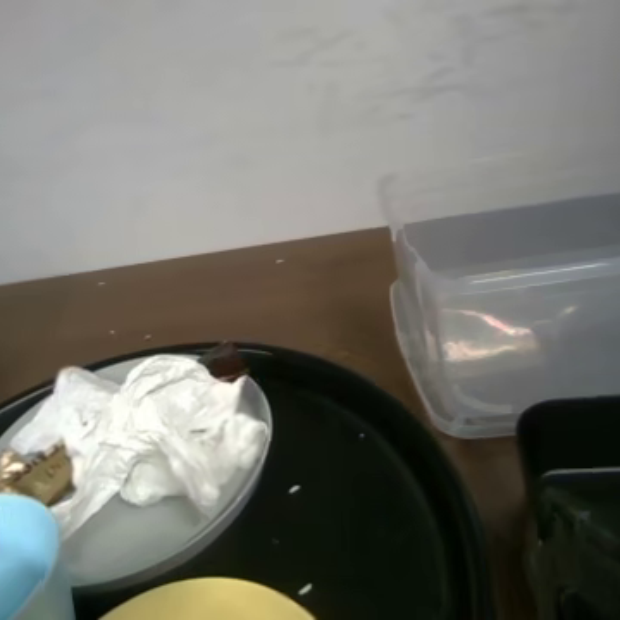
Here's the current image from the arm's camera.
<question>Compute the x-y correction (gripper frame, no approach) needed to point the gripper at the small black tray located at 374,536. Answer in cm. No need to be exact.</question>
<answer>right by 6 centimetres, down by 15 centimetres</answer>
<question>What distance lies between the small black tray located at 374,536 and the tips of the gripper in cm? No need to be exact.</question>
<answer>21 centimetres</answer>
